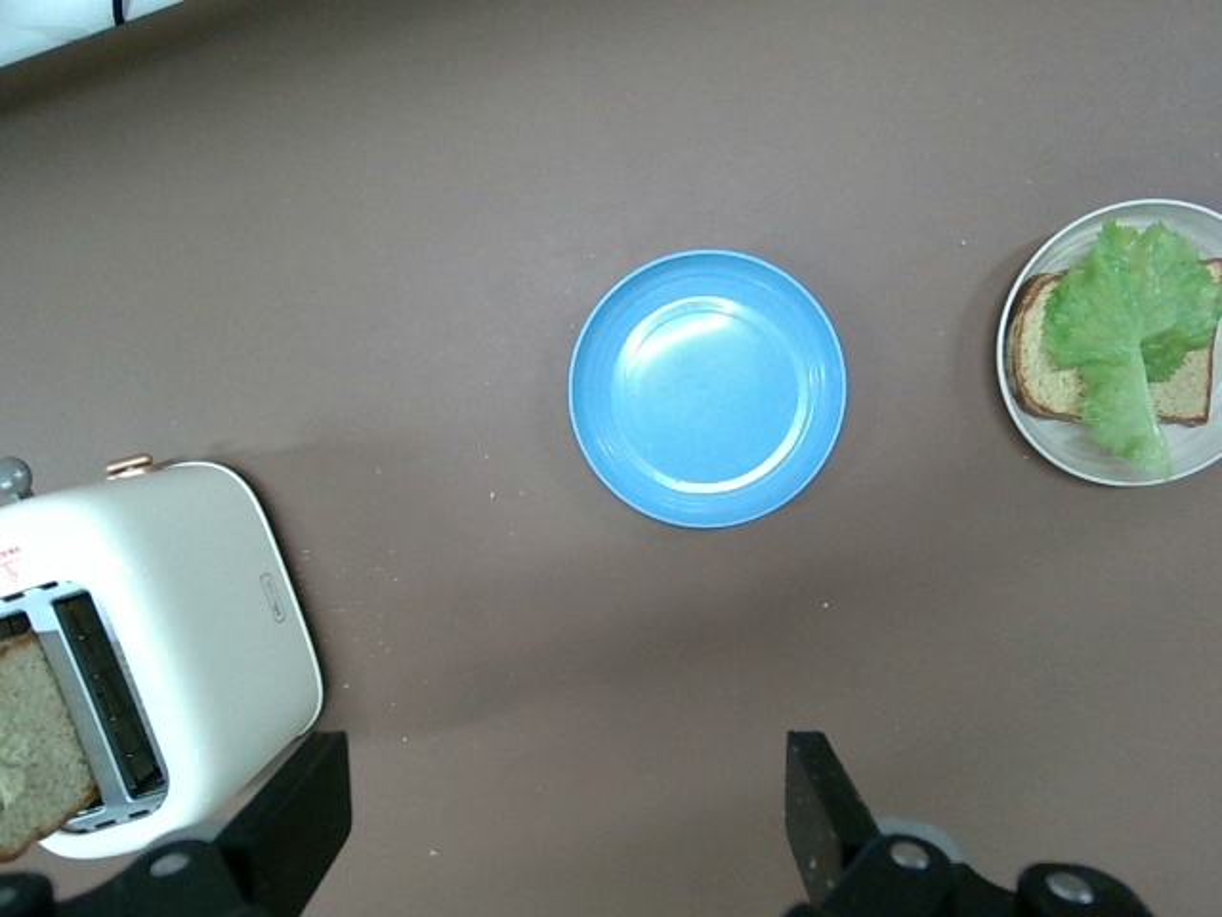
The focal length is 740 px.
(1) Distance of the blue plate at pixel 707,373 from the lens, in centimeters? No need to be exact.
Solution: 55 centimeters
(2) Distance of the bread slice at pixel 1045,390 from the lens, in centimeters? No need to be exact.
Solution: 52 centimeters
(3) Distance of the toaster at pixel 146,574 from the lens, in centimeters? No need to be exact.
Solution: 44 centimeters
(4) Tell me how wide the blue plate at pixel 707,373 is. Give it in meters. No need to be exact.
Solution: 0.20 meters
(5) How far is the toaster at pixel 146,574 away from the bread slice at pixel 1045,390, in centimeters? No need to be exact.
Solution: 60 centimeters
